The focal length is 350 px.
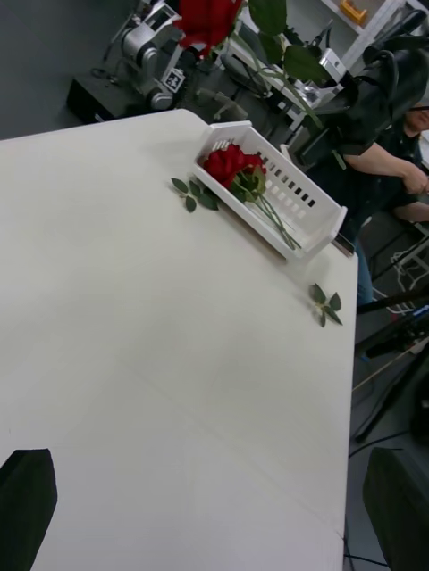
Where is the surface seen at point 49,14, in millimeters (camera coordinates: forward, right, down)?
(2987, -1403, -2344)

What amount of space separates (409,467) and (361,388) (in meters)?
2.174

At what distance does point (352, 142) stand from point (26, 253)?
46.9 centimetres

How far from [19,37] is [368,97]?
2.983 meters

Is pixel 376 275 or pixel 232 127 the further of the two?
pixel 376 275

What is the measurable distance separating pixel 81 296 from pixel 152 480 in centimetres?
23.3

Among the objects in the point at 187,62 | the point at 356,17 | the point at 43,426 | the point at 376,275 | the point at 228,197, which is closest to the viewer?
the point at 43,426

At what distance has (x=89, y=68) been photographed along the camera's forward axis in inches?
109.15

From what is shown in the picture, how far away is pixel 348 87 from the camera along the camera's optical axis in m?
0.478

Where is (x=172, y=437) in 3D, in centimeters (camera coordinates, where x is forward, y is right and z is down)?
(39.5, -4.5, 17.3)

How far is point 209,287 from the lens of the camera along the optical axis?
603mm

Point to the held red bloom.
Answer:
(206,18)

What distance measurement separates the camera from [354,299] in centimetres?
89.9

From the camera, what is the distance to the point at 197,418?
42.8 centimetres

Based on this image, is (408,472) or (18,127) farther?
(18,127)

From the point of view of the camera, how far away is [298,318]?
0.697m

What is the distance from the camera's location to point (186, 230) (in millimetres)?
672

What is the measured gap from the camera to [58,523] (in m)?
0.292
